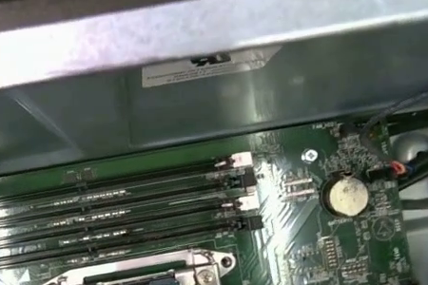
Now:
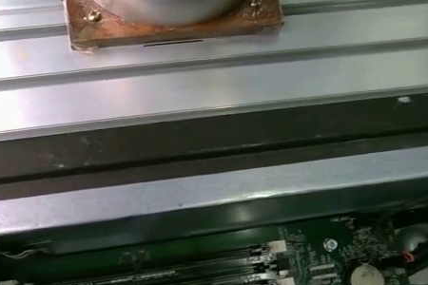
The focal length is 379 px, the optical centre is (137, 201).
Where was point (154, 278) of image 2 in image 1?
[102, 199]
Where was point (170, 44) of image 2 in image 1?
out of view
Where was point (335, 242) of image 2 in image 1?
[315, 153]
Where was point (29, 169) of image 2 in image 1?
moved
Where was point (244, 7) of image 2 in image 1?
out of view
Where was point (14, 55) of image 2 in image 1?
out of view
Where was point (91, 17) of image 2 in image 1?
out of view
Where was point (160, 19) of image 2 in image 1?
out of view
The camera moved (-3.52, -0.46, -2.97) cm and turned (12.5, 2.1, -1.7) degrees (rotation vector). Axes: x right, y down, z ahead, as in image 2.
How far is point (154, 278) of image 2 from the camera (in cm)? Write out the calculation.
Same point in image 1: (102, 199)
Lens distortion: small
With the camera's turn undone = (102, 199) rotated by (-12.5, -2.1, 1.7) degrees = (86, 282)
Disparity in x = 86 - 154 = -68 px
Pixels from centre = 86 - 137 = -51 px
Depth = (focal length × move right - pixels from centre × move ahead) / disparity = (379 × (-3.52) - (-51) × (-2.97)) / (-68) = (-1334.08 - 151.47) / (-68) = -1485.55 / (-68) = 21.8 cm
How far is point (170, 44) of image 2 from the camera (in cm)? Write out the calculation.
Same point in image 1: out of view, so can't triangulate
Depth ≈ 27.6 cm
